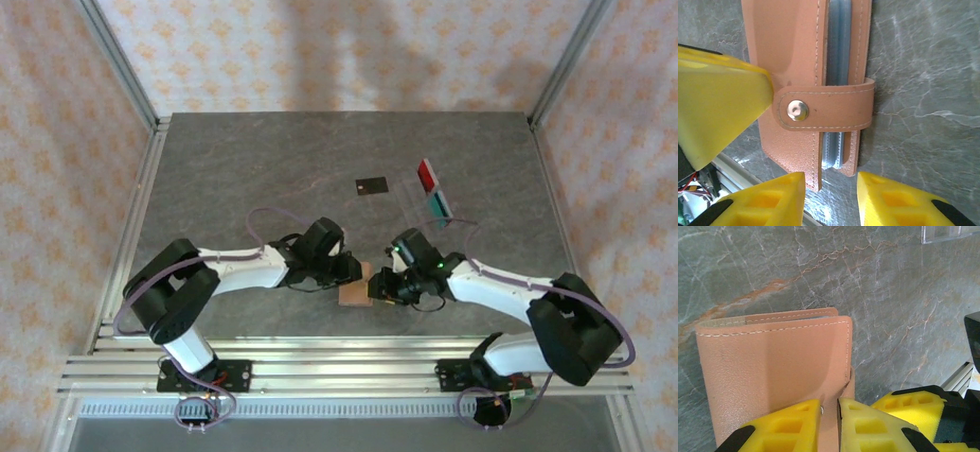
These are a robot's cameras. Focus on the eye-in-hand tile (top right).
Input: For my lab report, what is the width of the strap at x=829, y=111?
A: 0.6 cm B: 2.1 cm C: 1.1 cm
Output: B
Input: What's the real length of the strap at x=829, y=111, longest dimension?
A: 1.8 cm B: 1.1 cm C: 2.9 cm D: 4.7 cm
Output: D
